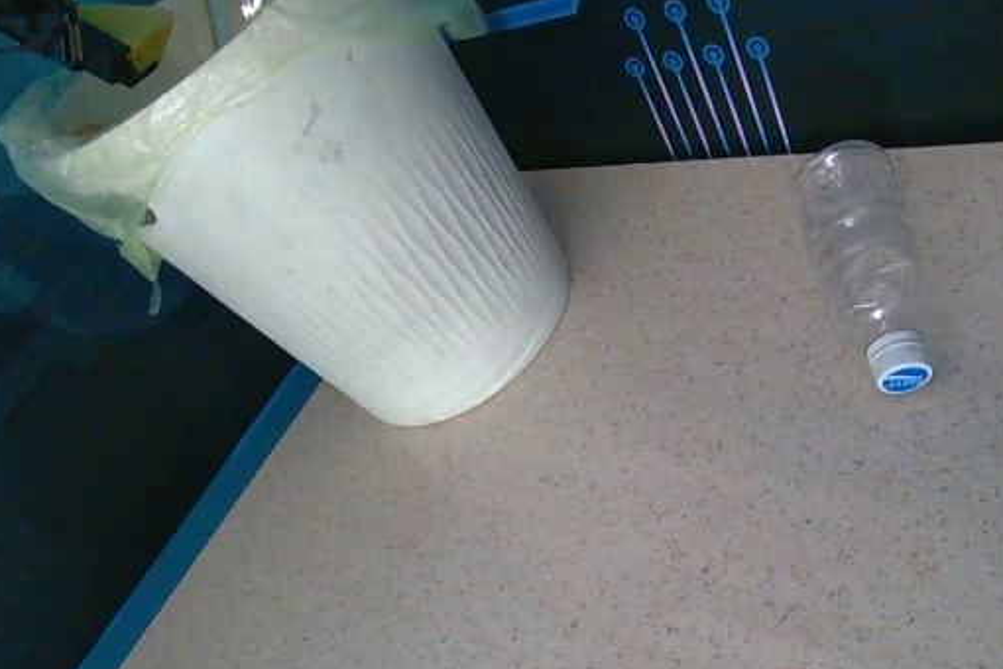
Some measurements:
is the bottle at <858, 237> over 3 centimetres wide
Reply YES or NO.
YES
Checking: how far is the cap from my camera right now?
41.6 centimetres
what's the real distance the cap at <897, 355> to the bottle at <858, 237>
7.7 centimetres
